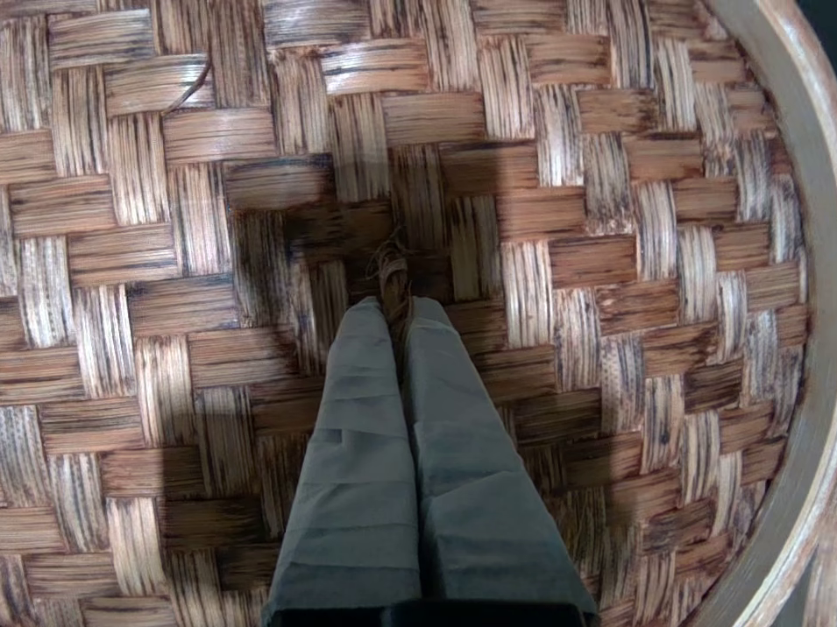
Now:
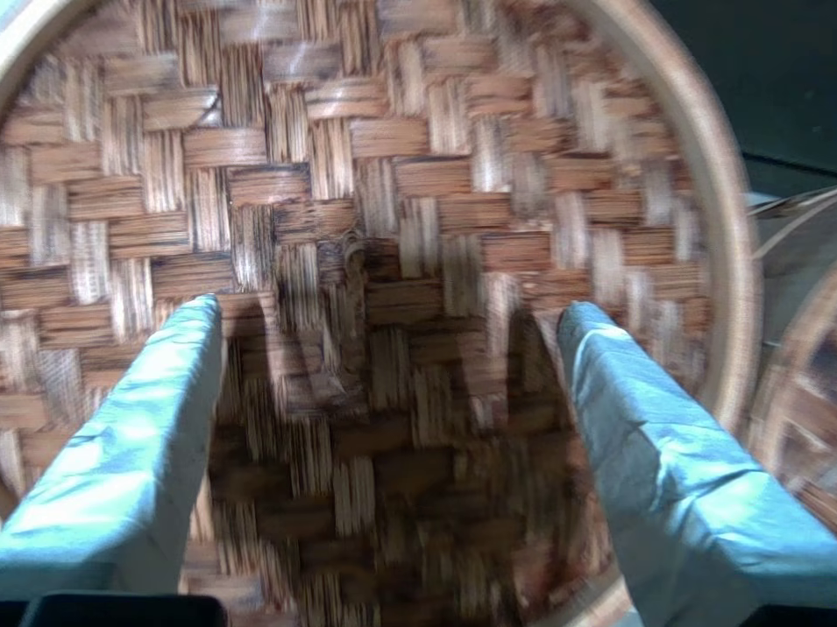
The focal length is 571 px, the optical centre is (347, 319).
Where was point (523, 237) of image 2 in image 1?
[601, 243]
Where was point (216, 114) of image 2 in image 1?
[204, 90]
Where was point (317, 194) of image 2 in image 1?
[344, 196]
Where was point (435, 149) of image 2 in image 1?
[492, 132]
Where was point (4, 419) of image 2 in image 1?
out of view
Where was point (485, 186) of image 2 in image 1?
[555, 178]
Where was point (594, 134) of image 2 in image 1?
[681, 108]
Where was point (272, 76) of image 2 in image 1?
[277, 38]
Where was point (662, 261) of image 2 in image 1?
[757, 263]
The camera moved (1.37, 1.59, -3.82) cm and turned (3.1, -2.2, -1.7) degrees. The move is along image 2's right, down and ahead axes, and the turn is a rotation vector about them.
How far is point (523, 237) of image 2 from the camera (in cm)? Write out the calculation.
In image 1: (601, 243)
Lens distortion: small
Without the rotation = (601, 243) rotated by (-3.1, 2.2, 1.7) degrees = (628, 281)
Shift in x = 628 − 523 = 105 px
Pixels from centre = 628 − 347 = 281 px
Depth = (focal length × move right − pixels from centre × move ahead) ÷ shift = (571 × 1.37 − 281 × (-3.82)) ÷ 105 = (782.27 − (-1073.42)) ÷ 105 = 1855.69 ÷ 105 = 17.7 cm
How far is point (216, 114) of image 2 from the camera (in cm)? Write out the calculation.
In image 1: (204, 90)
Lens distortion: small
Without the rotation = (204, 90) rotated by (-3.1, 2.2, 1.7) degrees = (236, 123)
Shift in x = 236 − 216 = 20 px
Pixels from centre = 236 − 347 = -111 px
Depth = (focal length × move right − pixels from centre × move ahead) ÷ shift = (571 × 1.37 − (-111) × (-3.82)) ÷ 20 = (782.27 − 424.02) ÷ 20 = 358.25 ÷ 20 = 17.9 cm
